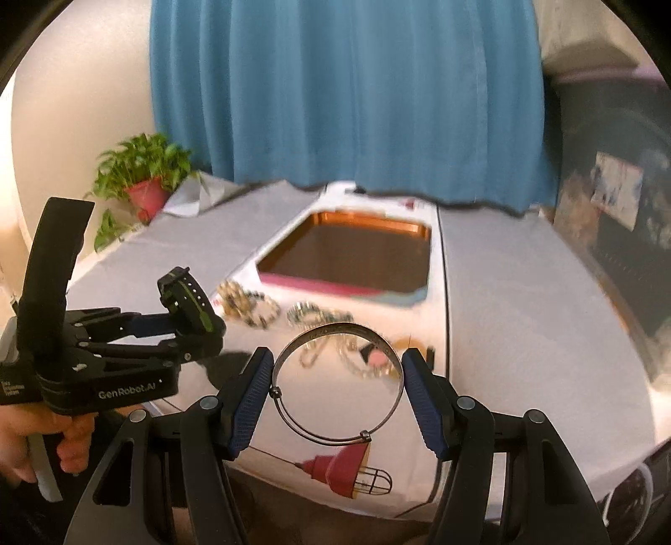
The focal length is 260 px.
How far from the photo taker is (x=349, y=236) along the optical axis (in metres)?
0.48

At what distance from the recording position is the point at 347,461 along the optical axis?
0.17 metres

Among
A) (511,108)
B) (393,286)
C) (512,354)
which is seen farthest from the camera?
(511,108)

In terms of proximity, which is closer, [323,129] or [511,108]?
[511,108]

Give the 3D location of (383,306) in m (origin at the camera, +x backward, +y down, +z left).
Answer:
(-0.313, 0.028, -0.058)

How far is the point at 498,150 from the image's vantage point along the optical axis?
0.48 meters

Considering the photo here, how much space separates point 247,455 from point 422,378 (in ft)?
0.59

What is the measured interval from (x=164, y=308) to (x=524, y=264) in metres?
0.61

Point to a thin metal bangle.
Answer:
(336, 382)

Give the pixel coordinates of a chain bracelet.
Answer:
(310,312)

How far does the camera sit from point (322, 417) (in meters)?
0.20

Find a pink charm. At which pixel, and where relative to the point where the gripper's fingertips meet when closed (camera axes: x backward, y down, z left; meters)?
(373, 356), offset (-0.122, 0.037, -0.037)

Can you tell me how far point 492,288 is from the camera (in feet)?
1.08

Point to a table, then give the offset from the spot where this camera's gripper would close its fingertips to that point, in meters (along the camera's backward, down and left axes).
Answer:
(524, 319), offset (-0.143, 0.010, -0.248)

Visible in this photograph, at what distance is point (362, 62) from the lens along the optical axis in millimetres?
441

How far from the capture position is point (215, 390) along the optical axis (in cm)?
22.2

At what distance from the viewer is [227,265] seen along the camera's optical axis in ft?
1.36

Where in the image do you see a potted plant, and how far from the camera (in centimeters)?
(143,185), 56.8 centimeters

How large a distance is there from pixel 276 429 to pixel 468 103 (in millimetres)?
663

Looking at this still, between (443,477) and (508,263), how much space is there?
14.79 inches

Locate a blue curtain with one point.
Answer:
(336,105)

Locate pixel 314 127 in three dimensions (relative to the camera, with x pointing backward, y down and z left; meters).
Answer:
(-0.610, -0.424, 0.059)
